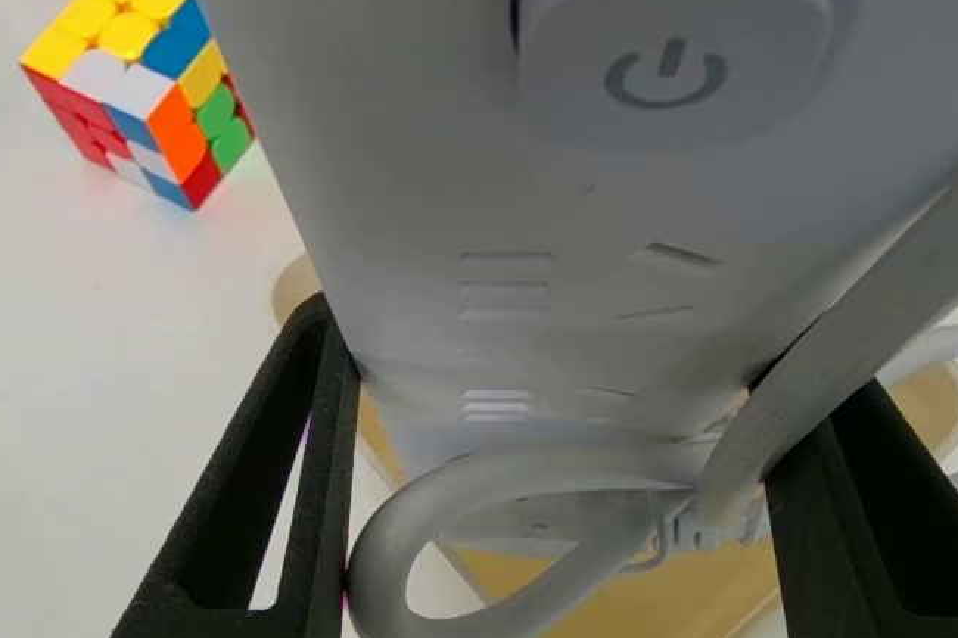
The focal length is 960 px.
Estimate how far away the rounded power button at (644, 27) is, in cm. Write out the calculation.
Real size ≈ 1.8 cm
Endpoints: (519, 27), (830, 27)
Size in the image = 830 - 519 = 311 px
Distance = focal length · real size / size in the image = 960 · 1.8 / 311 = 5.6 cm
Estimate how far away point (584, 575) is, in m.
0.14
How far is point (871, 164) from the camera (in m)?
0.07
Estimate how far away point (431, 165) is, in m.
0.08
